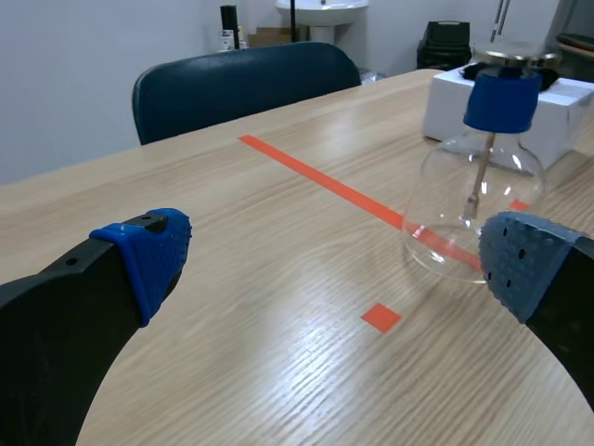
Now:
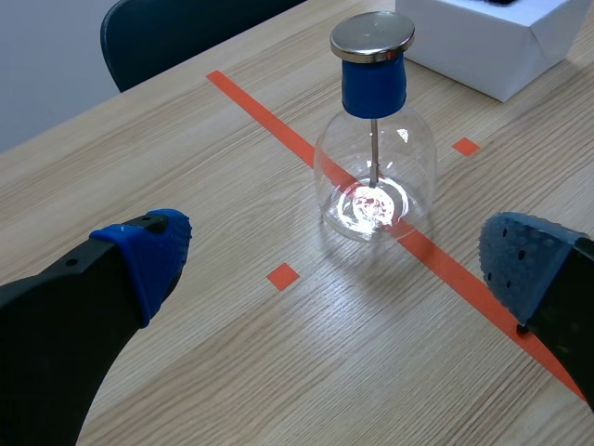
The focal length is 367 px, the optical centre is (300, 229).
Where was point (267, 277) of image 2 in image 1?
[362, 318]
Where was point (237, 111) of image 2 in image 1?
[279, 166]
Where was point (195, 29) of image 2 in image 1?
[225, 100]
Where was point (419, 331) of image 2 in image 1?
[567, 375]
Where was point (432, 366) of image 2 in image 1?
out of view
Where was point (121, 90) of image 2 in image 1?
[142, 143]
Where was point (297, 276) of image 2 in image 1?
[398, 317]
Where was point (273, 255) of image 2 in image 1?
[362, 296]
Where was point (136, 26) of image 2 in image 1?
[171, 87]
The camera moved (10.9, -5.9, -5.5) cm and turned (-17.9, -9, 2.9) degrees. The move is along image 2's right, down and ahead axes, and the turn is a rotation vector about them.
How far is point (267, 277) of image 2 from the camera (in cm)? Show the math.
Same point in image 1: (362, 318)
Lens distortion: small
With the camera's turn undone = (362, 318) rotated by (17.9, 9, -2.9) degrees = (423, 198)
Shift in x = 423 - 267 = 156 px
Pixels from centre = 423 - 300 = 123 px
Depth = (focal length × move right - pixels from centre × move ahead) / shift = (367 × 10.9 - 123 × (-5.5)) / 156 = (4000.3 - (-676.5)) / 156 = 4676.8 / 156 = 30.0 cm
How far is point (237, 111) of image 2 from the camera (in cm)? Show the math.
Same point in image 1: (279, 166)
Lens distortion: small
With the camera's turn undone = (279, 166) rotated by (17.9, 9, -2.9) degrees = (331, 36)
Shift in x = 331 - 237 = 94 px
Pixels from centre = 331 - 300 = 31 px
Depth = (focal length × move right - pixels from centre × move ahead) / shift = (367 × 10.9 - 31 × (-5.5)) / 94 = (4000.3 - (-170.5)) / 94 = 4170.8 / 94 = 44.4 cm
